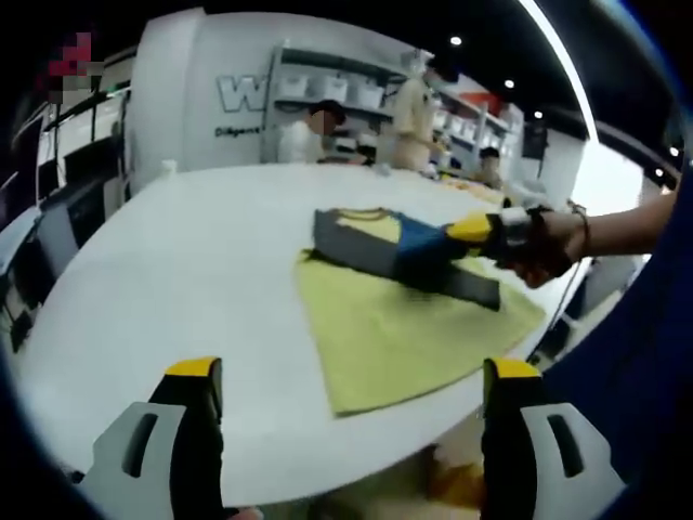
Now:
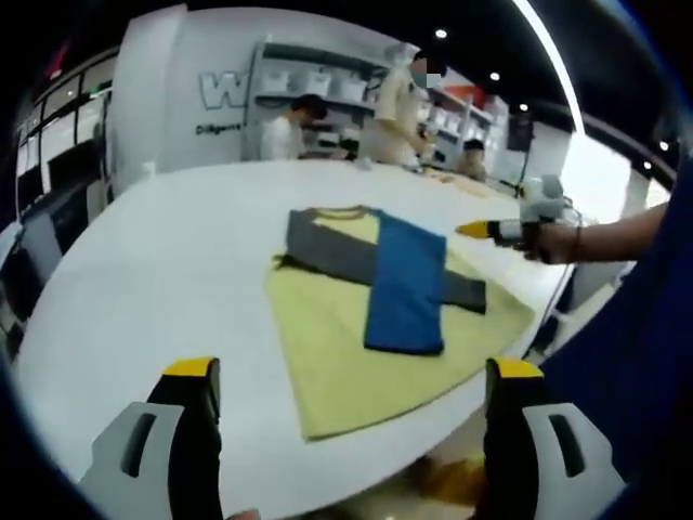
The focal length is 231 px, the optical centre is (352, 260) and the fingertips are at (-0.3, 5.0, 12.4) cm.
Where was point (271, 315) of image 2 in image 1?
[299, 304]
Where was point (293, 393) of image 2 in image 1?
[323, 373]
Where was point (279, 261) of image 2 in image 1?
[307, 255]
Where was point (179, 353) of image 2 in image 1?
[189, 351]
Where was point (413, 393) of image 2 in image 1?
[433, 377]
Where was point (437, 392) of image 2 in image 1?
[457, 376]
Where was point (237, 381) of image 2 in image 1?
[264, 366]
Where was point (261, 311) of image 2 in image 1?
[290, 300]
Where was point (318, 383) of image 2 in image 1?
[345, 365]
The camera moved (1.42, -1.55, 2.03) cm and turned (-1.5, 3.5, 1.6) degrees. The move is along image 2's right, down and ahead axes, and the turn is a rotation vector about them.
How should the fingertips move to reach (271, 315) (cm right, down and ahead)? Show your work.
Same point in image 1: (299, 304)
Lens distortion: too large to triangulate
Depth ≈ 24.3 cm
Right of the camera ≈ -9.1 cm
Down from the camera ≈ 6.2 cm
Offset = (right, down, depth) - fingertips = (-9.1, 6.2, 24.3) - (-0.3, 5.0, 12.4) = (-8.8, 1.2, 11.9) cm
Is that point where the fingertips would close? no
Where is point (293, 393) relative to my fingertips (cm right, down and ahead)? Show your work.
Same point in image 1: (323, 373)
Lens distortion: too large to triangulate
Depth ≈ 17.2 cm
Right of the camera ≈ -5.1 cm
Down from the camera ≈ 11.6 cm
Offset = (right, down, depth) - fingertips = (-5.1, 11.6, 17.2) - (-0.3, 5.0, 12.4) = (-4.8, 6.6, 4.8) cm
Is that point where the fingertips would close? no
